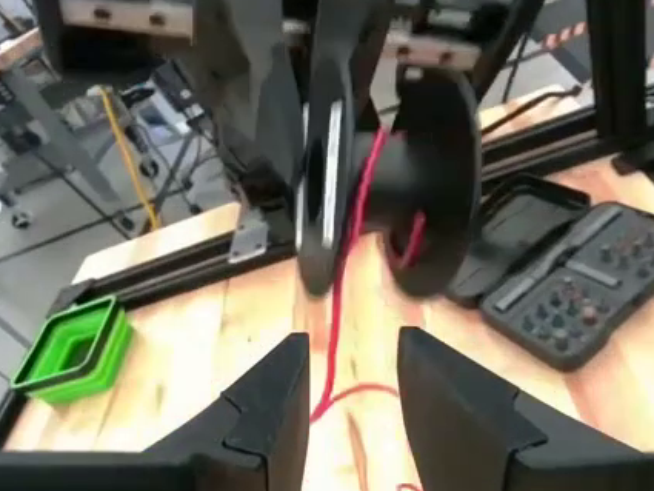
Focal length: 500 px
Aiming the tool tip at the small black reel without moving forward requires 2 cm right and 3 cm up.
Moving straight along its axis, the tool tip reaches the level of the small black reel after 4 cm.
